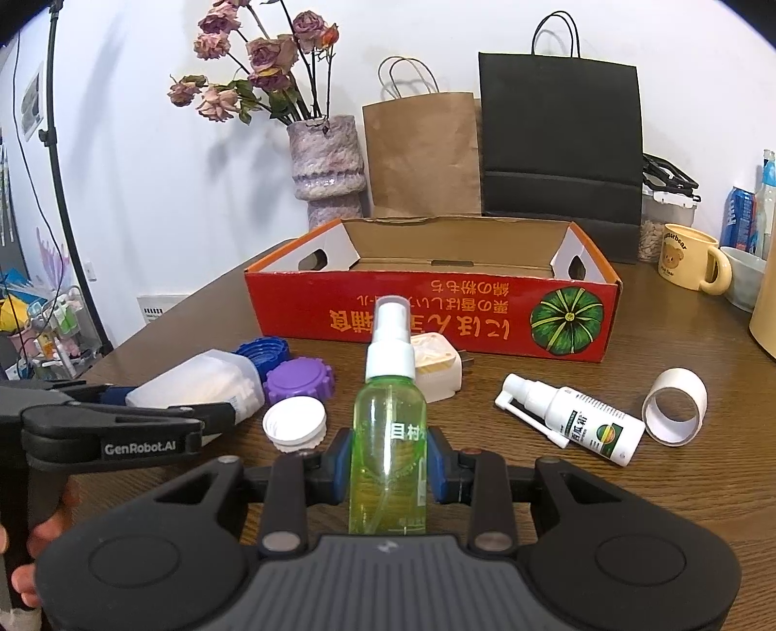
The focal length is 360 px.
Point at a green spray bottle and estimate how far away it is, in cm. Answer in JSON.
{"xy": [389, 412], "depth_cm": 13.2}
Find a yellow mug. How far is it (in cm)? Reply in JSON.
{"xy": [691, 255], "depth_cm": 36.1}
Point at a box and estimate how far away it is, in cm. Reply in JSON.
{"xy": [505, 286], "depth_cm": 25.5}
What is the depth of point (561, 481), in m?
0.08
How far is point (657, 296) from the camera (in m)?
0.37
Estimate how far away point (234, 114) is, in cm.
67.3
